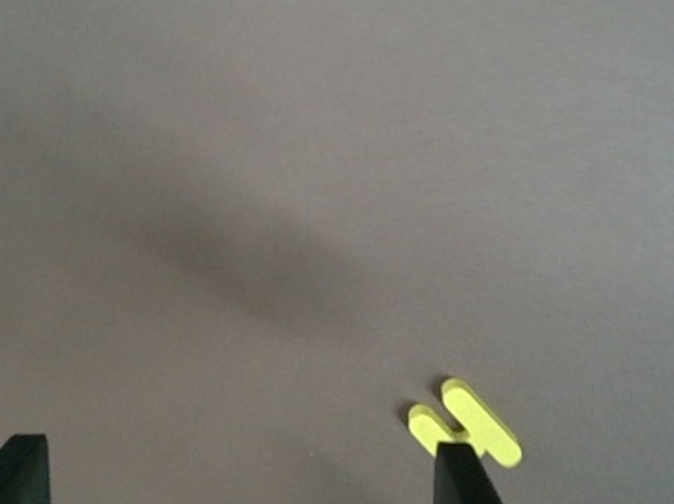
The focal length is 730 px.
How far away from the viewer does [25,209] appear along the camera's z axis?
23.7cm

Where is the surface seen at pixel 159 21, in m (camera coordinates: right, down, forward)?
(-0.055, -0.071, 0.219)

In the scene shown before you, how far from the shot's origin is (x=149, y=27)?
0.219 metres

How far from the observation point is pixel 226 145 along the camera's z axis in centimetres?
22.8

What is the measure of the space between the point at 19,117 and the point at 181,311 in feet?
0.272

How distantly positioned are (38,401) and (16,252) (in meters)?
0.055

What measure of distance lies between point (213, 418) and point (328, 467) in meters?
0.043

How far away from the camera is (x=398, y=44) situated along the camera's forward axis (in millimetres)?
218

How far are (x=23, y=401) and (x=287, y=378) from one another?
0.095 m

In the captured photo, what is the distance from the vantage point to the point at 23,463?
0.451 ft

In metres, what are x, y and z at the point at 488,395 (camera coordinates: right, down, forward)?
(0.049, 0.047, 0.247)

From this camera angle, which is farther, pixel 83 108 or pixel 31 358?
pixel 31 358

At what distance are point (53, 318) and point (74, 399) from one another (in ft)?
0.100

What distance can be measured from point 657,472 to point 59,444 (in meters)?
0.205

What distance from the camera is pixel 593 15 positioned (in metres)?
0.214

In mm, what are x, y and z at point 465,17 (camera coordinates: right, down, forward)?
(38, -70, 215)

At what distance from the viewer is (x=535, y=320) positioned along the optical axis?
0.240 metres

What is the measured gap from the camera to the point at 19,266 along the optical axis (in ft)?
0.794

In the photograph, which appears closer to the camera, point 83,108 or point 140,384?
point 83,108

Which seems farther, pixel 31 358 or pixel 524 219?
pixel 31 358

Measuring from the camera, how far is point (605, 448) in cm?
25.0
